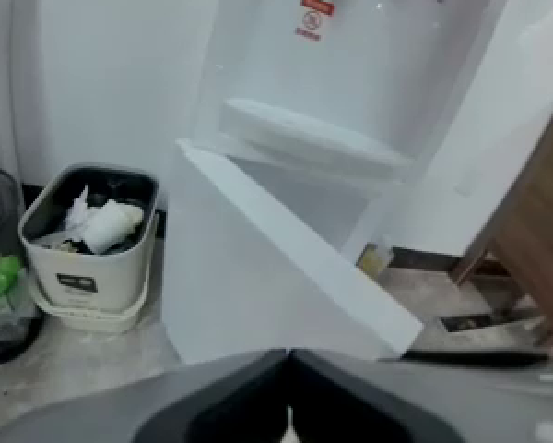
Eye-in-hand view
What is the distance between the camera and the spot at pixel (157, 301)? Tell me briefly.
It's about 51.9 centimeters away.

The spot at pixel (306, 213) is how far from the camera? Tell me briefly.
That's 39.8 centimeters.

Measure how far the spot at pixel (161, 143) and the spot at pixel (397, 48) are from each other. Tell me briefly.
It's about 44.3 centimeters.

